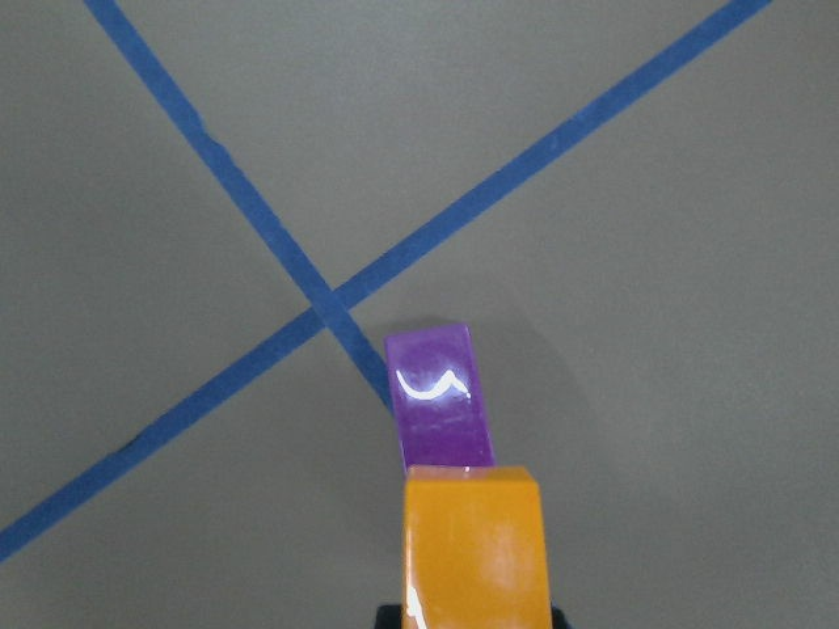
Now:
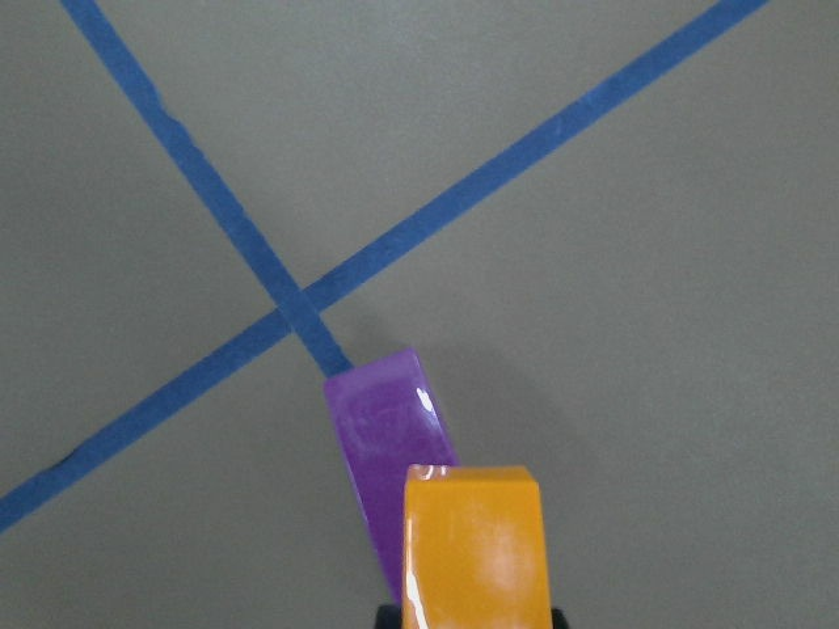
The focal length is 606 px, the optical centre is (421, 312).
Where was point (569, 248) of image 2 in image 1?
[565, 248]
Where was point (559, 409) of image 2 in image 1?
[559, 389]
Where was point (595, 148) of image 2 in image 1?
[587, 160]
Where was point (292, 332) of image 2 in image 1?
[326, 327]
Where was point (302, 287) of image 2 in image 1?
[333, 288]
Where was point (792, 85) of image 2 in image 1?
[758, 101]
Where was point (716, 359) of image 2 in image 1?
[694, 342]
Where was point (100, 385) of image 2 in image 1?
[158, 378]
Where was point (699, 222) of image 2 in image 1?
[678, 223]
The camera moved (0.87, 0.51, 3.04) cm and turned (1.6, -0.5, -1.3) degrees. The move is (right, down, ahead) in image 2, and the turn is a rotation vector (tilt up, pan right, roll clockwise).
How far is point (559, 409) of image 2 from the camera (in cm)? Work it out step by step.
Match in image 1: (559, 389)
Lens distortion: small
Corrected for the turn = (559, 389) rotated by (-1.6, 0.5, 1.3) degrees = (563, 410)
Shift in x = 563 - 559 = 4 px, too small to triangulate
Estimated depth ≈ 20.6 cm
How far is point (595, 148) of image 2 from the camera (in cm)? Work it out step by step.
Match in image 1: (587, 160)
Lens distortion: small
Corrected for the turn = (587, 160) rotated by (-1.6, 0.5, 1.3) degrees = (595, 181)
Shift in y = 181 - 148 = 33 px
Pixels from centre = 181 - 312 = -131 px
Depth = (focal length * move down - pixels from centre * move ahead) / shift = (606 * 0.51 - (-131) * 3.04) / 33 = (309.06 - (-398.24)) / 33 = 707.3 / 33 = 21.4 cm
